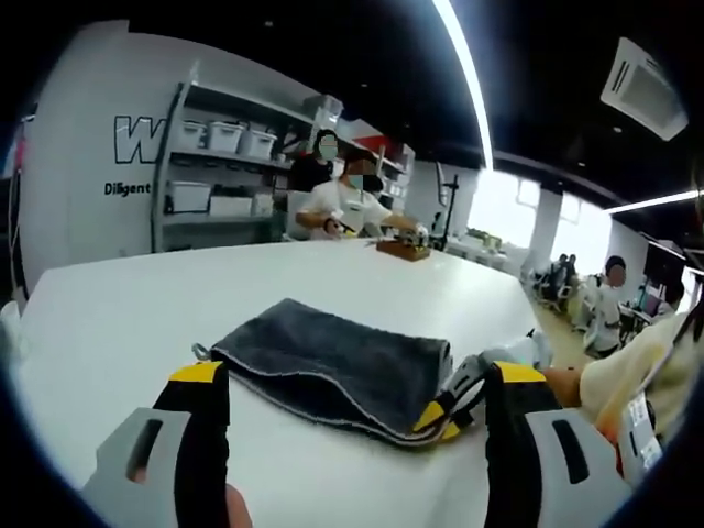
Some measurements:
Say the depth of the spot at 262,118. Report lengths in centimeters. 213.4
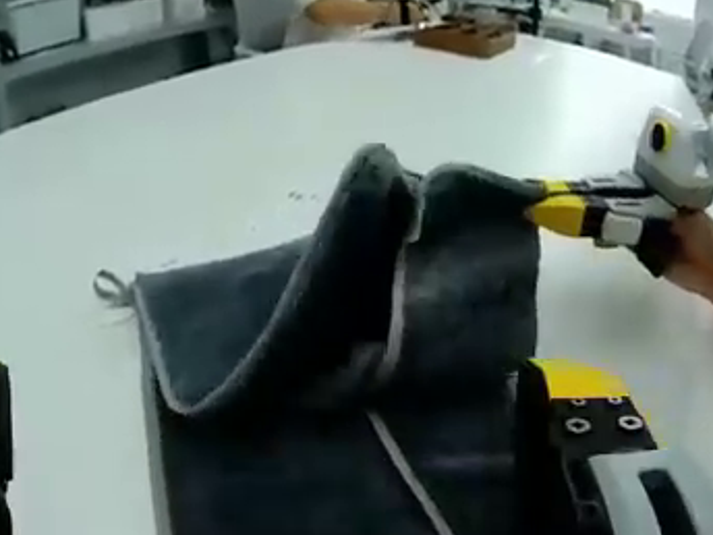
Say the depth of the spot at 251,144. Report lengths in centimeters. 59.3
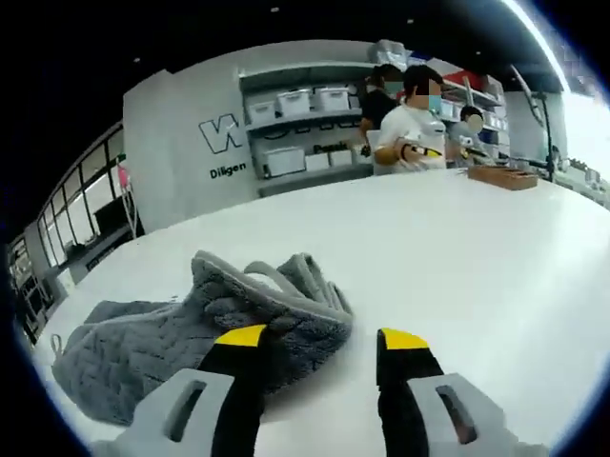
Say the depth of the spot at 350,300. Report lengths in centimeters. 19.0
